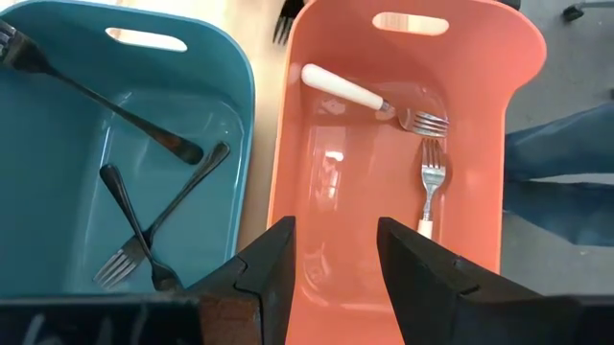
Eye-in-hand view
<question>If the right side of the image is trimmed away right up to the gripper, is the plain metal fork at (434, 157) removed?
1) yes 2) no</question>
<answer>1)</answer>
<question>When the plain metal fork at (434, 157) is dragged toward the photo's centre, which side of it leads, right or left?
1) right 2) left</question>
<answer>2)</answer>
